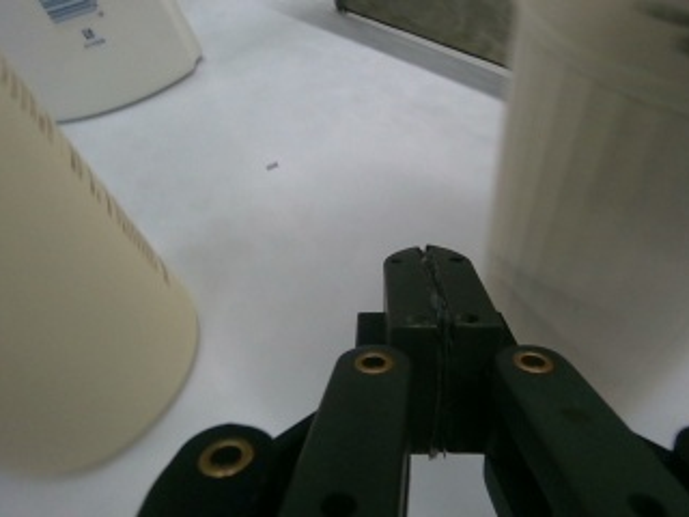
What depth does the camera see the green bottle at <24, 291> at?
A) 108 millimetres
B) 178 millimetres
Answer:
A
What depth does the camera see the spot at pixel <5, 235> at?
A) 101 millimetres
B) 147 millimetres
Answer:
A
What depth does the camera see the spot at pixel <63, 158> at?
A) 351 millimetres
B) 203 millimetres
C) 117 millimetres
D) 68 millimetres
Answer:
C
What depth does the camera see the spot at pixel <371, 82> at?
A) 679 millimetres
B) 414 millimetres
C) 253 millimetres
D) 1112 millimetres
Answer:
C
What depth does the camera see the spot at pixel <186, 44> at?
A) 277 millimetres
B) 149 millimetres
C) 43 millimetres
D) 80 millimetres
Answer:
A
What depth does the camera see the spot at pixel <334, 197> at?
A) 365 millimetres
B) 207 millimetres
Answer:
B
